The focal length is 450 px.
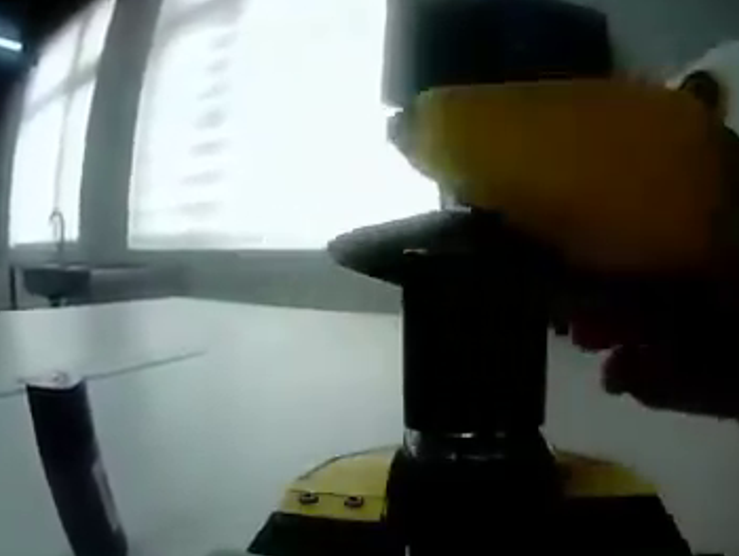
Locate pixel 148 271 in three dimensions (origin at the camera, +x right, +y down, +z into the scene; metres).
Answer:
(-0.961, -0.018, 1.771)

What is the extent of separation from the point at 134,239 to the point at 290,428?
6.748 feet

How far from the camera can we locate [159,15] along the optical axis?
202.5 centimetres

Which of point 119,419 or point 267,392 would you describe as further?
point 267,392

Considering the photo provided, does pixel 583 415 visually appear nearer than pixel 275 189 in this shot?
Yes

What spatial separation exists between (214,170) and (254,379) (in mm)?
1485

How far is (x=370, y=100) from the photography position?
4.580ft

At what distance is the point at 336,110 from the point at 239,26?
758 mm

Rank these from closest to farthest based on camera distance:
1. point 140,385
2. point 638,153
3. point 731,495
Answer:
1. point 638,153
2. point 731,495
3. point 140,385

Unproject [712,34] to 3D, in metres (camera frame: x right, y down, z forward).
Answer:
(0.931, -0.690, 0.838)

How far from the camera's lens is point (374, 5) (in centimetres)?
138.6

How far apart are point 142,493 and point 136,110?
2.384 m

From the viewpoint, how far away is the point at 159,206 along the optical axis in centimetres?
192.3

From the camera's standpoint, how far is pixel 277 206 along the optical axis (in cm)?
158.0

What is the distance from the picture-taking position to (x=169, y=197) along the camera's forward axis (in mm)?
1882

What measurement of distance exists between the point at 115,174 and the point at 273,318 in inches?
73.47

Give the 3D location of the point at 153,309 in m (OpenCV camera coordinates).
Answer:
(-0.500, 0.075, 0.940)

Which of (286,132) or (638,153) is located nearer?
(638,153)

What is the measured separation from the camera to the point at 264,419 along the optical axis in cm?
34.5

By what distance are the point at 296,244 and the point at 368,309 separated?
355 millimetres

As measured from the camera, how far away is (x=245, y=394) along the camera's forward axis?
40.8cm

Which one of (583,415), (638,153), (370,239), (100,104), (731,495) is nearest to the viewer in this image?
(638,153)

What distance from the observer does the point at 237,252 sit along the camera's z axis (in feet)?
5.486
